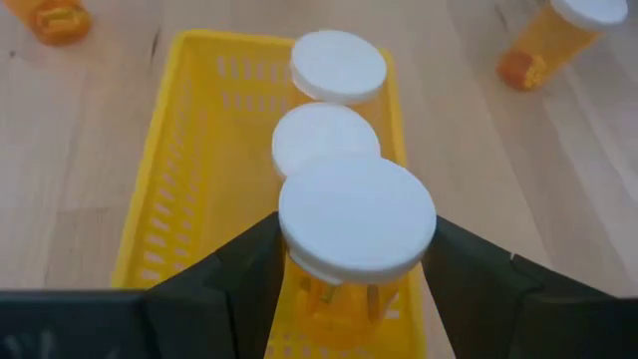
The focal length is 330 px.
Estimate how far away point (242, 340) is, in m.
0.071
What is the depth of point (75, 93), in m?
0.203
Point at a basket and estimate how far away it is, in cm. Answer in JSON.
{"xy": [206, 189], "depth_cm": 18.5}
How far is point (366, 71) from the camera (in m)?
0.150
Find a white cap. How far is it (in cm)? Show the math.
Position in the image: (357, 213)
Edge pixels: (280, 221), (436, 217)
Span in pixels = sqrt((436 - 280)^2 + (221 - 217)^2) = 156 px
True span ≈ 4.4 cm
Distance = focal length * true span / span in pixels = 330 * 4.4 / 156 = 9.3 cm
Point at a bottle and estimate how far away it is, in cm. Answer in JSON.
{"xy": [570, 23], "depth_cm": 20.3}
